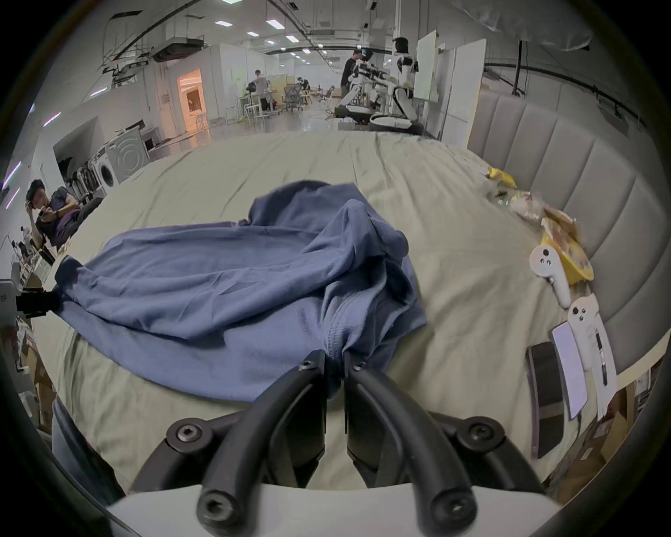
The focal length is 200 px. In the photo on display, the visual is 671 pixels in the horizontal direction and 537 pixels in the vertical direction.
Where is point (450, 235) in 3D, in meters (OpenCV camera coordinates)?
(0.190, -0.055, 0.291)

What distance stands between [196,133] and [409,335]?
677.3 cm

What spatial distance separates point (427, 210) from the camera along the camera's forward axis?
0.333 m

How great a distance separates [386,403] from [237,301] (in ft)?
0.534

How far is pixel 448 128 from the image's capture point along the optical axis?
2.176 meters

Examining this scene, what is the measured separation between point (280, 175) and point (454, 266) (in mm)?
394

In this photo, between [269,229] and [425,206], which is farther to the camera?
[425,206]

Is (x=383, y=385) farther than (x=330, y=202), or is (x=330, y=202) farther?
(x=330, y=202)

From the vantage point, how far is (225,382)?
5.48 inches

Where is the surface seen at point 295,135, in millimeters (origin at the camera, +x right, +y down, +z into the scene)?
(-168, -550, 687)

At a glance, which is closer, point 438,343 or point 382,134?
point 438,343

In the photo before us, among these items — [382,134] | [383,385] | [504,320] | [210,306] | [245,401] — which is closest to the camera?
[383,385]

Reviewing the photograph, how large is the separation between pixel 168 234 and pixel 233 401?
30.0 centimetres

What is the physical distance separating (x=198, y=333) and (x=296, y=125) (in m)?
4.199

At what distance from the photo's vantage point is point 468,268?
9.77 inches

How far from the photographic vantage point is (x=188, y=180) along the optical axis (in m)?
0.433

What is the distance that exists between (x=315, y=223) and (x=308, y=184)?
0.074 m

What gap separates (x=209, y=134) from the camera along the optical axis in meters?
3.525

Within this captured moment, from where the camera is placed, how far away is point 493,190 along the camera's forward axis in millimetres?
426

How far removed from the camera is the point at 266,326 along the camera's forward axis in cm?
16.4

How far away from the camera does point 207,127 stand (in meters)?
4.088

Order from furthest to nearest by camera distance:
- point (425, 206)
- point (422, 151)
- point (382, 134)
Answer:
1. point (382, 134)
2. point (422, 151)
3. point (425, 206)

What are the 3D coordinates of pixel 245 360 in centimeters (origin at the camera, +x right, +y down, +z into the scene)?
(-7.8, 7.9, 14.8)
